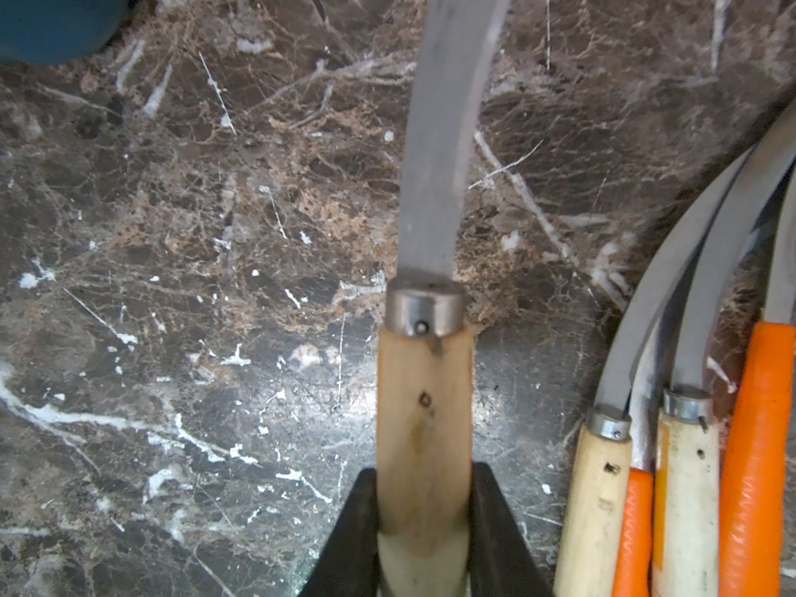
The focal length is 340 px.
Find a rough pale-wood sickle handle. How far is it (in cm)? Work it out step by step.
Position in the image: (424, 365)
Opposite edges: (376, 460), (471, 461)
Size in pixels = sqrt((471 - 376)^2 + (461 - 460)^2) = 95 px
Real size: about 2.0 cm
Depth = focal length * real size / size in pixels = 340 * 2.0 / 95 = 7.2 cm
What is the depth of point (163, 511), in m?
0.186
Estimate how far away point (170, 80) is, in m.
0.152
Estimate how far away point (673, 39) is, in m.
0.136
